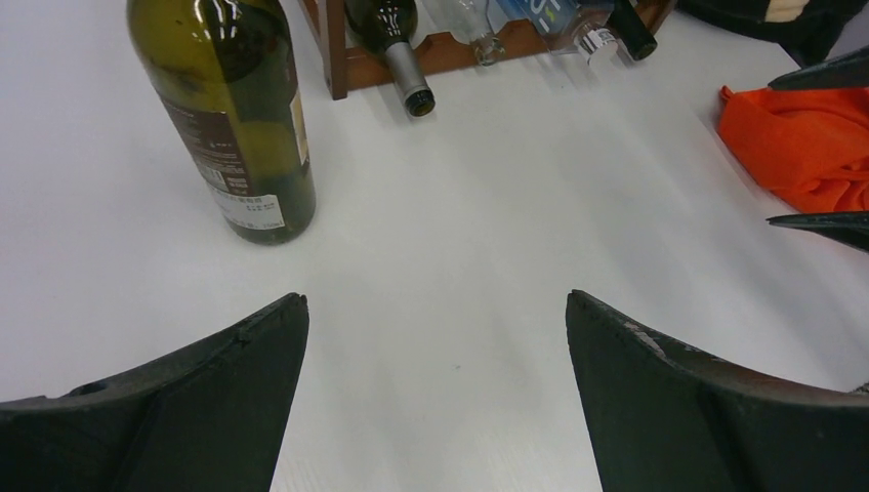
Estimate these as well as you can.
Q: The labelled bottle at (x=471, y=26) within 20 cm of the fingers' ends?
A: no
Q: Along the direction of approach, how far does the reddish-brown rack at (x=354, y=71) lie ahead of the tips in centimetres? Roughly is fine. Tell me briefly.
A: Looks like 33 cm.
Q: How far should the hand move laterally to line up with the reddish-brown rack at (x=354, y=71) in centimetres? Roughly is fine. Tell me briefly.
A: Just about 8 cm left.
